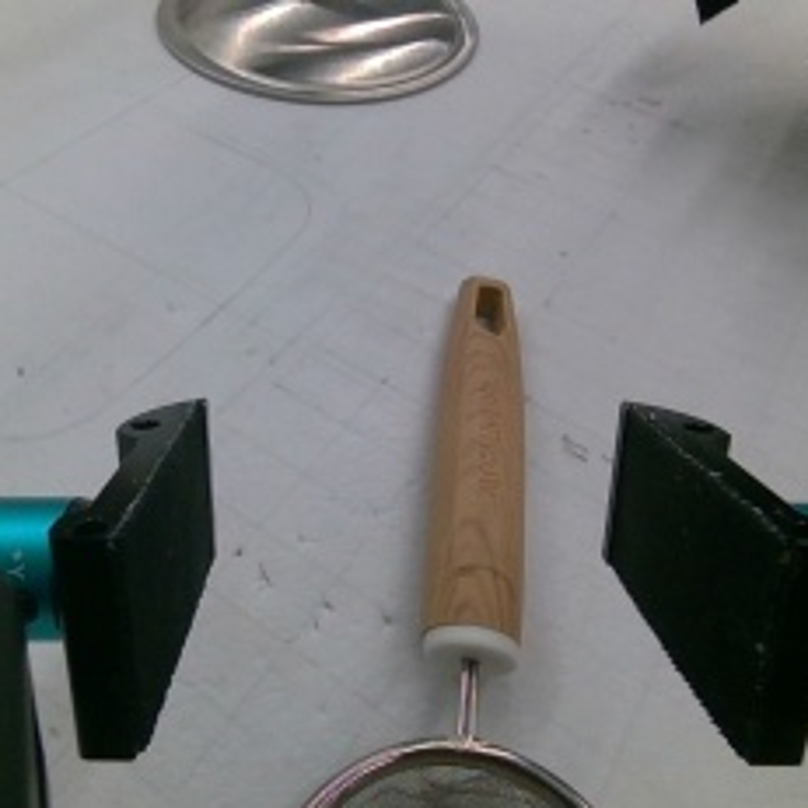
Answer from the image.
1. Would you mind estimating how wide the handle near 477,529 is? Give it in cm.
2.1 cm
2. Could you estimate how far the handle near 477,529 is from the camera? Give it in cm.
16.9 cm
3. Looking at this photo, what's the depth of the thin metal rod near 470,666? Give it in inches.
6.3 in
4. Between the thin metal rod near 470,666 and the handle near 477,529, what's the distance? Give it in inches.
1.2 in
